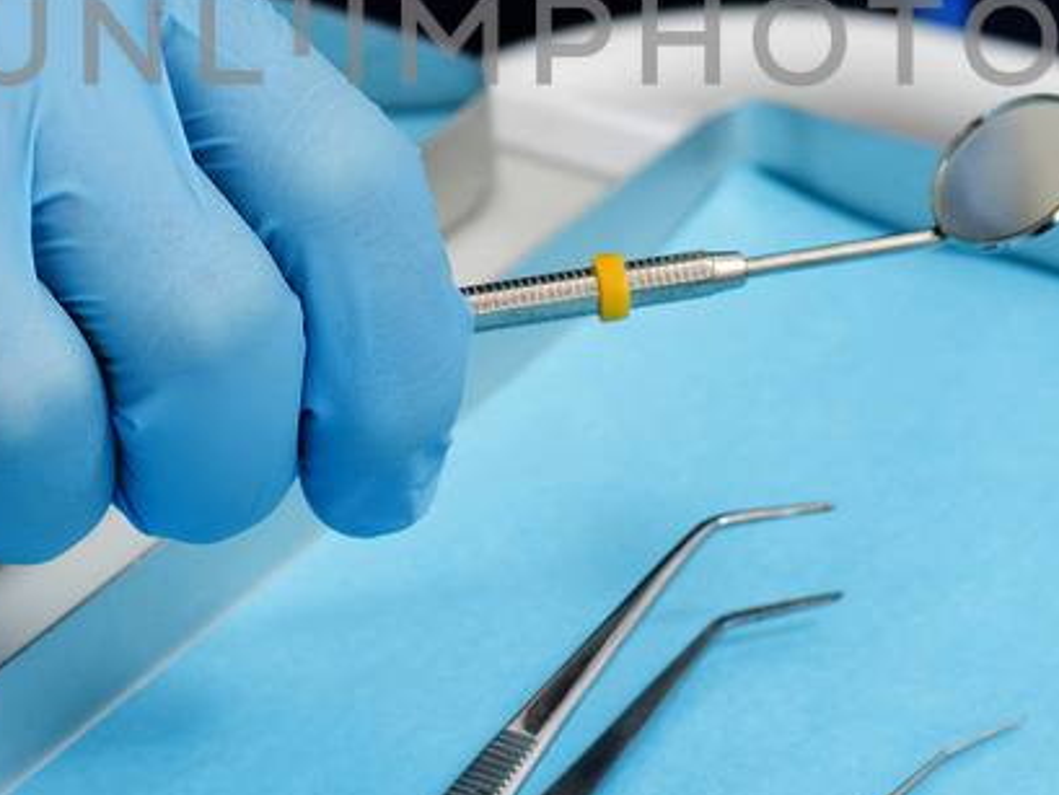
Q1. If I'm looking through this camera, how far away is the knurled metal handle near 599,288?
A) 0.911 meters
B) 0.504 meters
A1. A

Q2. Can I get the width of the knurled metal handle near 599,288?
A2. 0.008 meters

